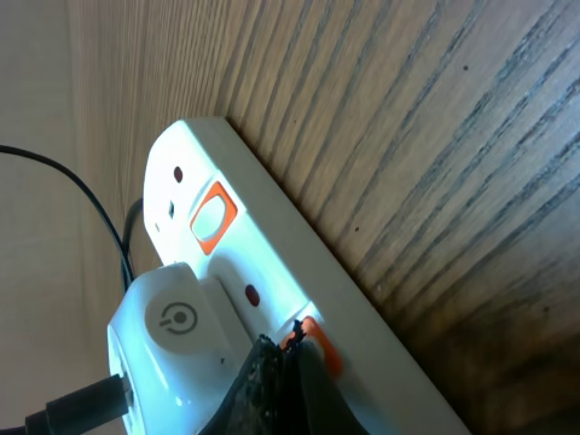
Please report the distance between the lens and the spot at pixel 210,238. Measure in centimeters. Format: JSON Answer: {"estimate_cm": 12.8}
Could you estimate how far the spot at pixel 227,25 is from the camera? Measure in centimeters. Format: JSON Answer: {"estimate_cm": 13.8}
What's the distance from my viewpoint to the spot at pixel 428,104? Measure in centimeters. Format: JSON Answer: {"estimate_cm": 8.4}
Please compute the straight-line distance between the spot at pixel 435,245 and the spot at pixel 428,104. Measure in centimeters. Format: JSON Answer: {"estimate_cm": 3.2}
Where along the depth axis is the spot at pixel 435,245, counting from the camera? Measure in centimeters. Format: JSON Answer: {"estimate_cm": 8.9}
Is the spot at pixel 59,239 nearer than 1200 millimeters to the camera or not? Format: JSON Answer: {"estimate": true}
